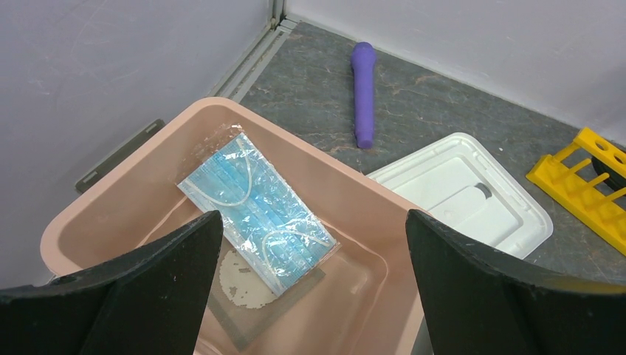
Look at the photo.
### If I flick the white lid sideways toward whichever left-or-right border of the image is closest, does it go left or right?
right

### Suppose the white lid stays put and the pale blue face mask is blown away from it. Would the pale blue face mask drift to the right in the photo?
no

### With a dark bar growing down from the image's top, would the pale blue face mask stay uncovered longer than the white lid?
yes

